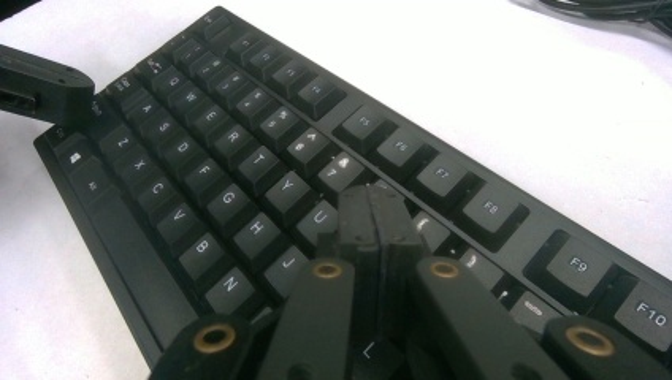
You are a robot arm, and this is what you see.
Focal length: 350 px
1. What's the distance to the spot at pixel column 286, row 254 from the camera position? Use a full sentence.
The camera sees the spot at pixel column 286, row 254 at a depth of 11.7 cm.
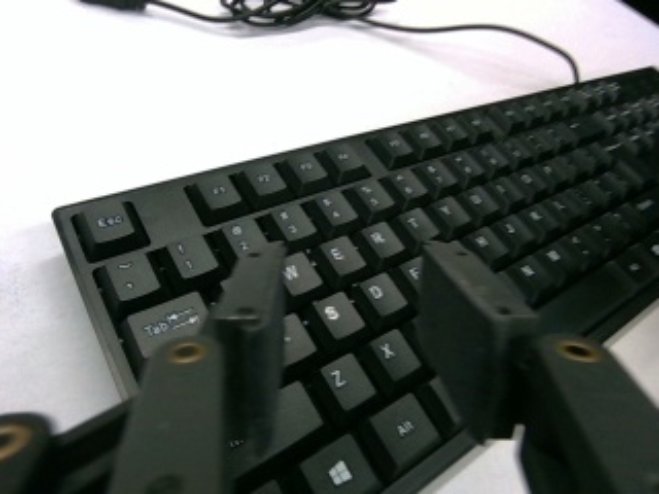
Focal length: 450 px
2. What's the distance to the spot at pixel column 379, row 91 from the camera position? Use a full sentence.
The camera sees the spot at pixel column 379, row 91 at a depth of 26.8 cm.
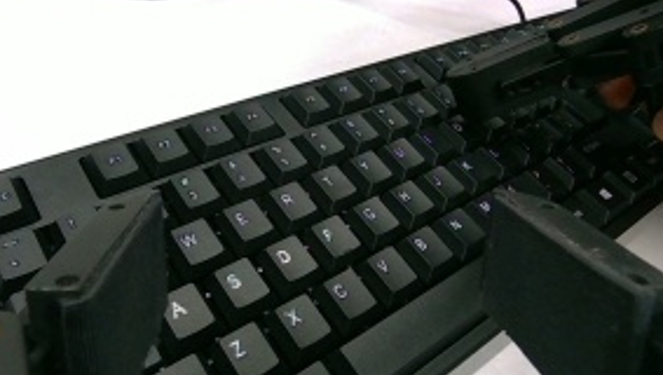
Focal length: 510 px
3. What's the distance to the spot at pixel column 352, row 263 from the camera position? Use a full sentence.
The camera sees the spot at pixel column 352, row 263 at a depth of 17.5 cm.
